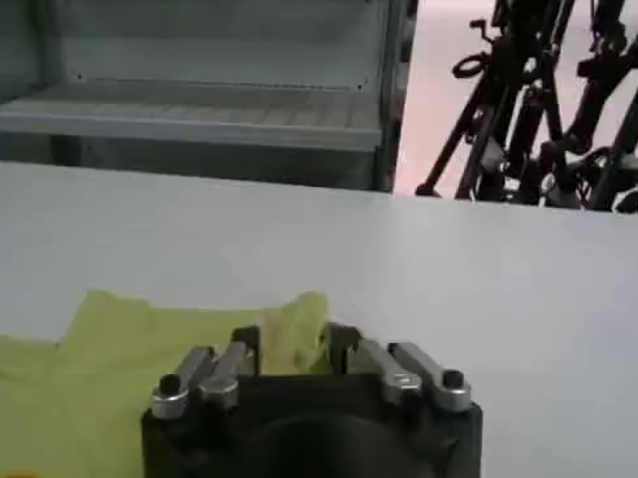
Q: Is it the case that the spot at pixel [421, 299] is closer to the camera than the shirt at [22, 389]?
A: no
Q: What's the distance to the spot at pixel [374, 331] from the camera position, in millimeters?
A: Roughly 233 millimeters from the viewpoint.
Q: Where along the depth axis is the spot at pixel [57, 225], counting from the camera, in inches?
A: It's 12.7 inches away.
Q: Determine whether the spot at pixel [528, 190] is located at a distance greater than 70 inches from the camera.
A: no
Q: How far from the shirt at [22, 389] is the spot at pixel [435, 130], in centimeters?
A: 112.0 centimeters or so.
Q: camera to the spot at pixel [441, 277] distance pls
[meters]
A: Maybe 0.283 meters.
